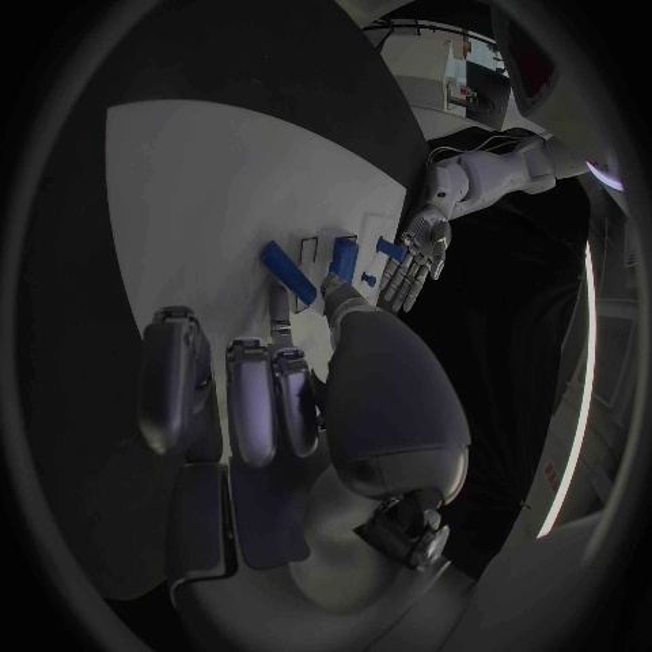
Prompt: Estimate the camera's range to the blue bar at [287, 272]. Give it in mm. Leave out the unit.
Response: 126

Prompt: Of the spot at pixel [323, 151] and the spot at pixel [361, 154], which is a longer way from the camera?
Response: spot at pixel [361, 154]

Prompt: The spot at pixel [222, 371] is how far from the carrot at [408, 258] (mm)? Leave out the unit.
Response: Not in the image.

